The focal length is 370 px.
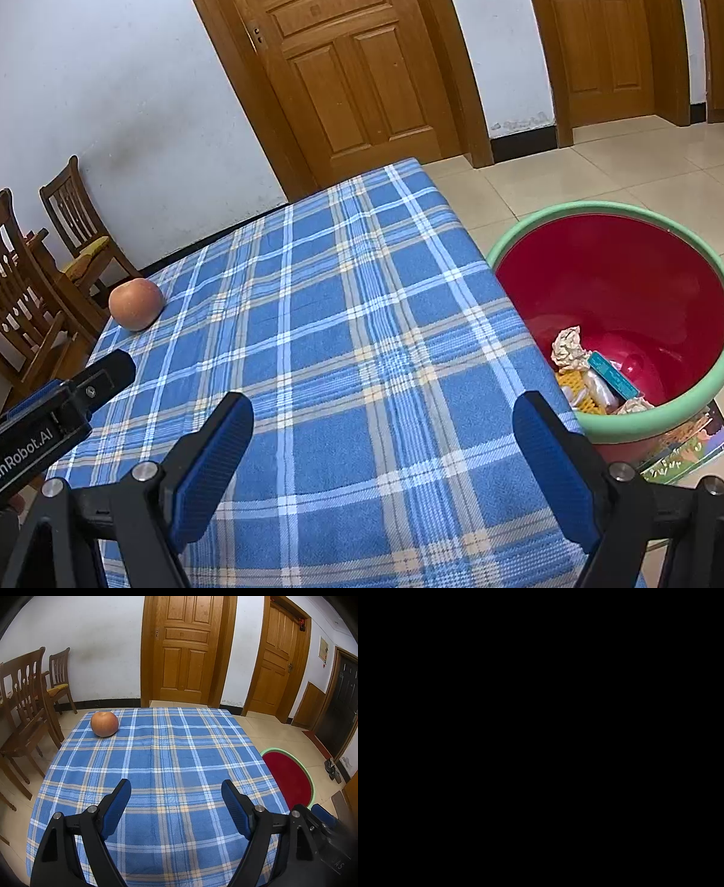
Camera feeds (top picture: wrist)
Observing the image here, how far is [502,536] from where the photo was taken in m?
0.144

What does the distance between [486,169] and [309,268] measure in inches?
56.98

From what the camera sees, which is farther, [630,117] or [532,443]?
[630,117]

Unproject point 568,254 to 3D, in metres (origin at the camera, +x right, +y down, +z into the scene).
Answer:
(0.225, -0.043, 0.357)

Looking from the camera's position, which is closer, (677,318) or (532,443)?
(532,443)

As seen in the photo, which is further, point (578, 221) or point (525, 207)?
point (525, 207)

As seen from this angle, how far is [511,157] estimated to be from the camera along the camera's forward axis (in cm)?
156.4

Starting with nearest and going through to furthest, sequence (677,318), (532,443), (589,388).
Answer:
(532,443), (677,318), (589,388)

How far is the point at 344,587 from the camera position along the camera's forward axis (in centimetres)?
15.0

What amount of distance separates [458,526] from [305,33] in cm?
183.3

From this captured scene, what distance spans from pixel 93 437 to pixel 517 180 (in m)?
1.605

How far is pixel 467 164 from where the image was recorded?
1.674 meters

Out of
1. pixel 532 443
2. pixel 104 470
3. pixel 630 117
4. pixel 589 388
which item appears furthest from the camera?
pixel 630 117

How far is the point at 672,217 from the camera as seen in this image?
93.6 centimetres

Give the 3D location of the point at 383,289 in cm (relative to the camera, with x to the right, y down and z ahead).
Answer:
(1.8, -0.4, 31.4)

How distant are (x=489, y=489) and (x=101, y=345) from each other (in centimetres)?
55.8

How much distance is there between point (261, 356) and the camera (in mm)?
310

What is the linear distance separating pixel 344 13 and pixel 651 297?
1674 mm

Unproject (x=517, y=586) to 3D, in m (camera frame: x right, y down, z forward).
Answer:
(0.071, 0.139, 0.122)

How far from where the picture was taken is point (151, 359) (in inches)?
14.81

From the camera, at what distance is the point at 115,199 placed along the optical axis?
1590 millimetres

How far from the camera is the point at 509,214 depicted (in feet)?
4.178

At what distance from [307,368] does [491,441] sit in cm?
15.1
